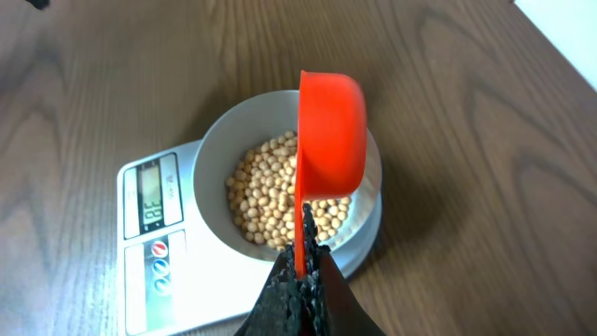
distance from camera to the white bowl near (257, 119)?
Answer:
22.7 cm
